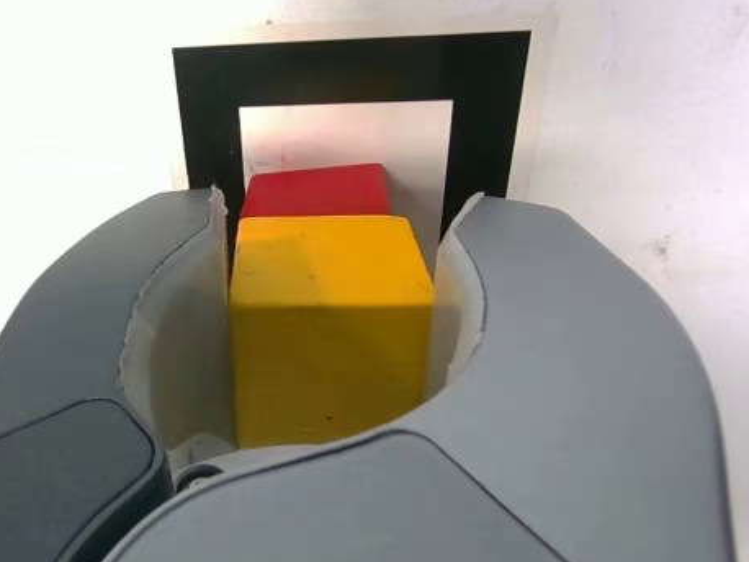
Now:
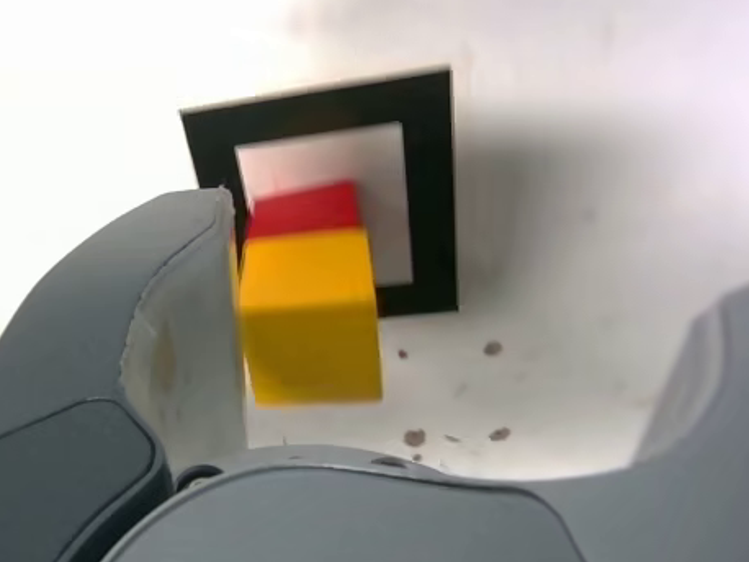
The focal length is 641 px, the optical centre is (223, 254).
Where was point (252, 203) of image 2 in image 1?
[250, 178]
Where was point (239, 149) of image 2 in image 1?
[243, 109]
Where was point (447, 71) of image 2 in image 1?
[524, 33]
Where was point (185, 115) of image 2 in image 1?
[179, 54]
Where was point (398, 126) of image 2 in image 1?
[448, 105]
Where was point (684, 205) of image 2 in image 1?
out of view
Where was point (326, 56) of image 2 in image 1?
out of view
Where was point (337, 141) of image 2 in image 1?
[369, 110]
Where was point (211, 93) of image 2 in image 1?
[216, 27]
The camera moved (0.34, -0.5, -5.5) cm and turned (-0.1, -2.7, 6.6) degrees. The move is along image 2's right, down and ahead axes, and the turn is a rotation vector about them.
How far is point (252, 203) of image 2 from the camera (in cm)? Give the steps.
Match in image 1: (250, 178)
Lens distortion: small
Corrected for the turn = (250, 178) rotated by (0.1, 2.7, -6.6) degrees = (271, 172)
Parallax in y = 172 - 203 = -31 px
Pixels from centre = 172 - 254 = -82 px
Depth = (focal length * move down - pixels from centre * move ahead) / parallax = (641 * (-0.5) - (-82) * (-5.5)) / (-31) = (-320.5 - 451) / (-31) = -771.5 / (-31) = 24.9 cm
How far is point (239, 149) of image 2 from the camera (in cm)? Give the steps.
Match in image 1: (243, 109)
Lens distortion: small
Corrected for the turn = (243, 109) rotated by (0.1, 2.7, -6.6) degrees = (256, 104)
Parallax in y = 104 - 149 = -45 px
Pixels from centre = 104 - 254 = -150 px
Depth = (focal length * move down - pixels from centre * move ahead) / parallax = (641 * (-0.5) - (-150) * (-5.5)) / (-45) = (-320.5 - 825) / (-45) = -1145.5 / (-45) = 25.5 cm
